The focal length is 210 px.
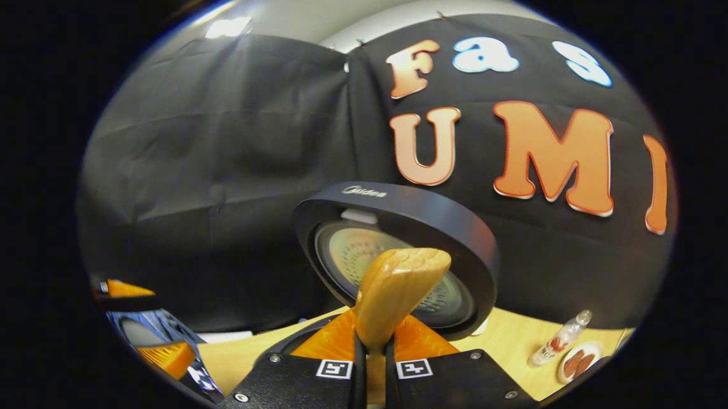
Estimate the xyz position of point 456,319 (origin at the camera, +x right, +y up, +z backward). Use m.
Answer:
(0.090, -0.127, -0.154)

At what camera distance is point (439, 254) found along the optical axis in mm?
81

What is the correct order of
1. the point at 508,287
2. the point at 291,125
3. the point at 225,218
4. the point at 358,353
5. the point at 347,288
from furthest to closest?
the point at 291,125
the point at 225,218
the point at 508,287
the point at 347,288
the point at 358,353

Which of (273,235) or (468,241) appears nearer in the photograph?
(468,241)

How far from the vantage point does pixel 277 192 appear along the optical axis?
0.864 meters

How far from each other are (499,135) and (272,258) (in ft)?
3.496

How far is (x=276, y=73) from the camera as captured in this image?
0.741 metres

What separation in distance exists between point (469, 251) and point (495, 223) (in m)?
0.522

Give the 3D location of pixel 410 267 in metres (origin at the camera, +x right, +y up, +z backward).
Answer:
(0.018, -0.028, -0.075)

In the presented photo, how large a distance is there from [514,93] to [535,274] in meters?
0.603

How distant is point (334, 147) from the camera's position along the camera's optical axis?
907mm

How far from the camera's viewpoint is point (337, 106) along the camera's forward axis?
0.911 metres

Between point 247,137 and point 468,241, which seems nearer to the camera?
point 468,241

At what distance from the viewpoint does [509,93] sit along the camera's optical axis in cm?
38.3

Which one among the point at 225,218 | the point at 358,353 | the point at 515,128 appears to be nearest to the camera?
the point at 358,353

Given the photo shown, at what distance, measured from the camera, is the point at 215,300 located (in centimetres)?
64.6

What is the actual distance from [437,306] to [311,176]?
0.881 metres

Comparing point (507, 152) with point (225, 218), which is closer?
point (507, 152)

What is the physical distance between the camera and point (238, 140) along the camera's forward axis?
2.360ft

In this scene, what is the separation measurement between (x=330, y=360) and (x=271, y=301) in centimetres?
107.8

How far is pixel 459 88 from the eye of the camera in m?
0.491

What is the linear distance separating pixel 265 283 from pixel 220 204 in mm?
488

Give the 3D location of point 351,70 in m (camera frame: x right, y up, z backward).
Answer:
(-0.068, 0.761, -0.805)
